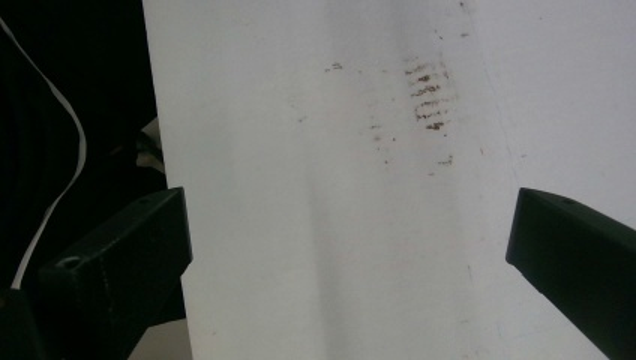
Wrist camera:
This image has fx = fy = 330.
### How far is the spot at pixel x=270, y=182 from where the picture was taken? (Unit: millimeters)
approximately 278 mm

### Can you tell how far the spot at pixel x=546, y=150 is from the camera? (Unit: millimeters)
approximately 292 mm

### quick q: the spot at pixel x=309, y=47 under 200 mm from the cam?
no

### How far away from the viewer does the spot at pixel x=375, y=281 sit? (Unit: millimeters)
approximately 272 mm

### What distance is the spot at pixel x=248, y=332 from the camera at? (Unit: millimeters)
approximately 264 mm

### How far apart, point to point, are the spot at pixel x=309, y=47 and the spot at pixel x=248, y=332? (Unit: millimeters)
approximately 251 mm

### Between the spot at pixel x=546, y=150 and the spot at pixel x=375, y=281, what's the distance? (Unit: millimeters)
approximately 195 mm

